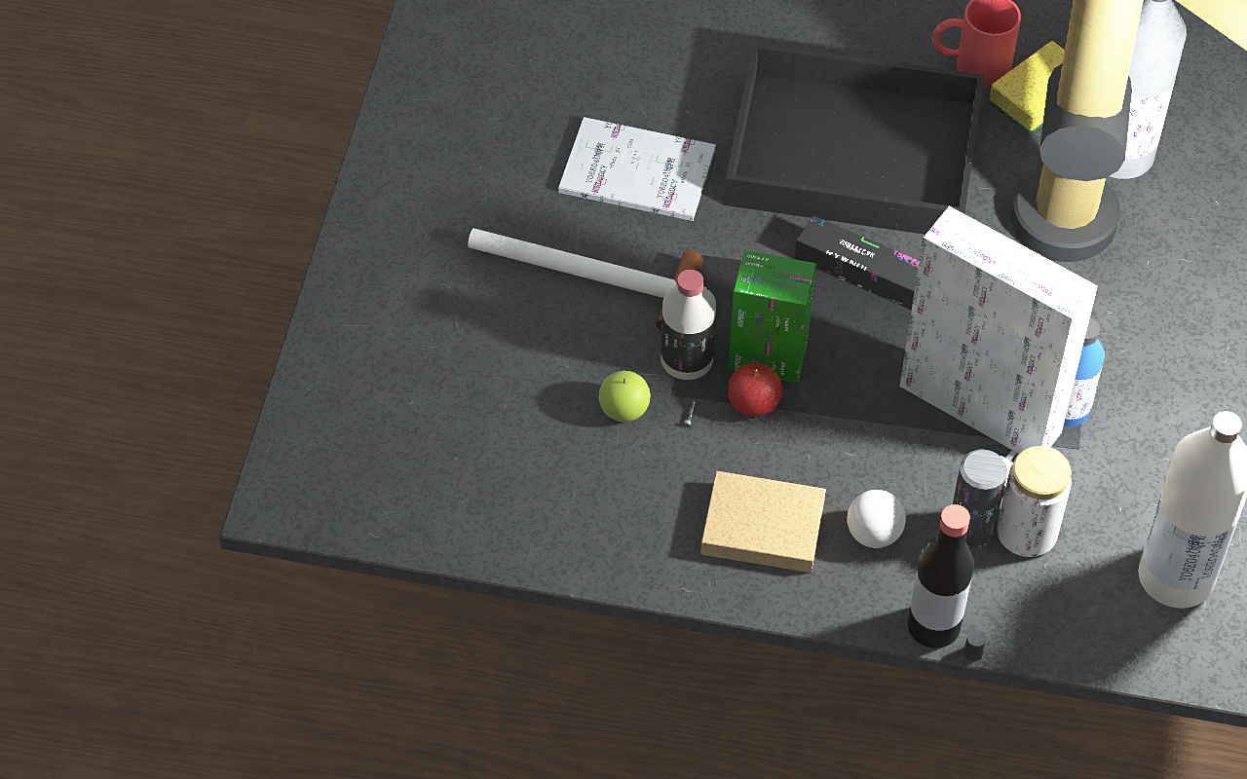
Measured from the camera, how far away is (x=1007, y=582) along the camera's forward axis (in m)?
3.180

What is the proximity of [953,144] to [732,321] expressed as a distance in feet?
1.536

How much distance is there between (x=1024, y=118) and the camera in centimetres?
354.5

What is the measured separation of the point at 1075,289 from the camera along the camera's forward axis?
3053 millimetres

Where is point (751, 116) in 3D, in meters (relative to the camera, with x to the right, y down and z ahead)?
(0.164, -0.350, 3.569)

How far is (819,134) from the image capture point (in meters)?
3.552

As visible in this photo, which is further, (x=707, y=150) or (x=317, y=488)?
(x=707, y=150)

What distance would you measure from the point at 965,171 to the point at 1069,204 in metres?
0.141

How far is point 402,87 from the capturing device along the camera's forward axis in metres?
3.596

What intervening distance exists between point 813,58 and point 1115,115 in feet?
1.507

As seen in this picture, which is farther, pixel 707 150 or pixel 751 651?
pixel 751 651

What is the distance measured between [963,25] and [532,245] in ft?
2.072

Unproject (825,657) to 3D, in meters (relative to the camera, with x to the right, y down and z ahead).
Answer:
(0.284, 0.377, 3.913)

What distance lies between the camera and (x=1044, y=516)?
3.122m

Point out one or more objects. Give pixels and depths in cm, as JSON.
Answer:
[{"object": "bin", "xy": [852, 139], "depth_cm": 354.8}]

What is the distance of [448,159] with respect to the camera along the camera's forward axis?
11.577 ft

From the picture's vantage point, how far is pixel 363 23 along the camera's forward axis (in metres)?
4.583

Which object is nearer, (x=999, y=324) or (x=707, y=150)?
(x=999, y=324)
